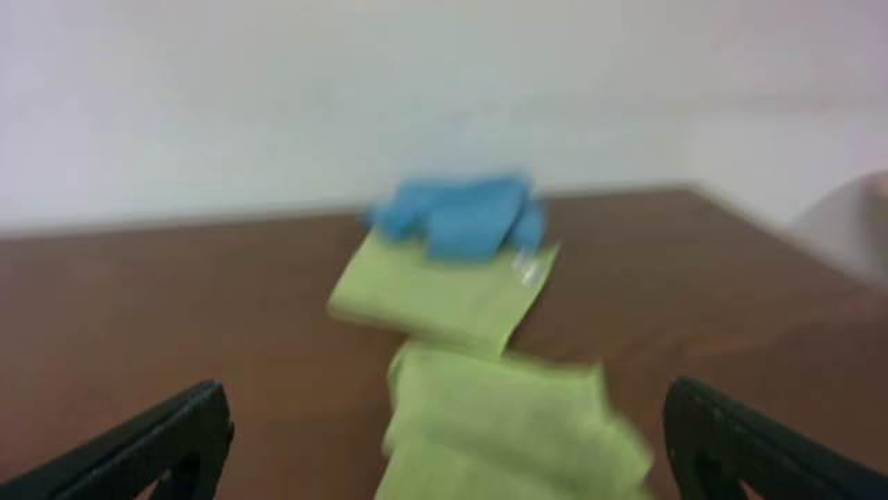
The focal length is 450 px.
**Figure out the three-component gripper-frame offset to the cloth at (x=507, y=431).
A) 41 millimetres right, then 149 millimetres down, then 136 millimetres forward B) 41 millimetres left, then 149 millimetres up, then 136 millimetres forward C) 41 millimetres left, then 149 millimetres down, then 136 millimetres forward D) 41 millimetres right, then 149 millimetres up, then 136 millimetres forward**
A

